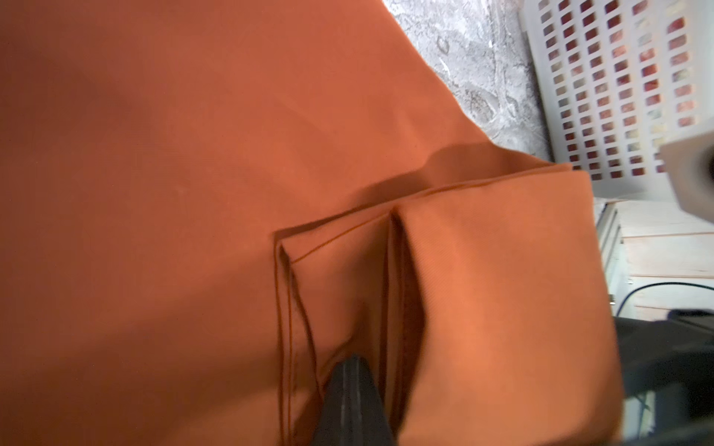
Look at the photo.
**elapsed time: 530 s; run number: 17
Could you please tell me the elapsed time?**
530 s

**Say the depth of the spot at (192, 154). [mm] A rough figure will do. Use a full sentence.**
The estimated depth of the spot at (192, 154) from the camera is 78 mm.

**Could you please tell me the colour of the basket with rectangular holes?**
White

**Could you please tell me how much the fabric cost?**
I can't tell from the photo

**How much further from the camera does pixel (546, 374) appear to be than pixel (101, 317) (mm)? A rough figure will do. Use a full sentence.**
The depth offset of pixel (546, 374) relative to pixel (101, 317) is 34 mm.

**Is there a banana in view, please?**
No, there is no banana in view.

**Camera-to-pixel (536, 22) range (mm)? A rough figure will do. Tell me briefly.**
Looking through the camera, pixel (536, 22) is about 229 mm away.

